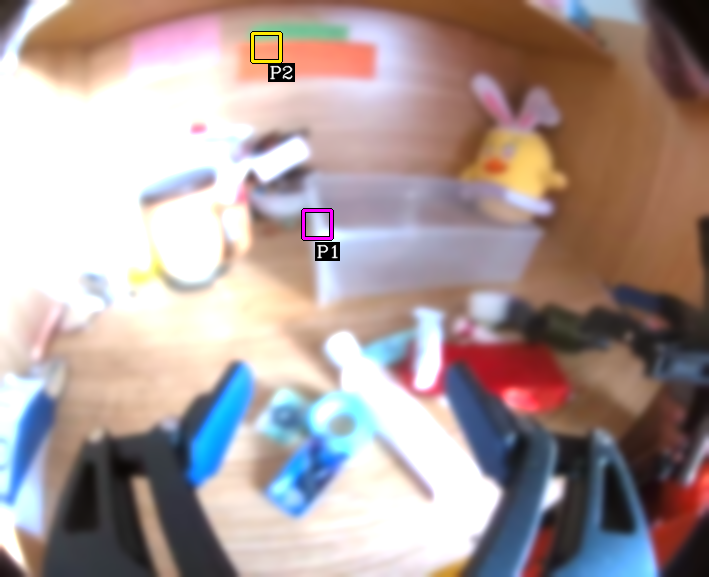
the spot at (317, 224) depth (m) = 0.24
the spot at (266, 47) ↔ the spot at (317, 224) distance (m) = 0.31
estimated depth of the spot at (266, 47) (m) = 0.29
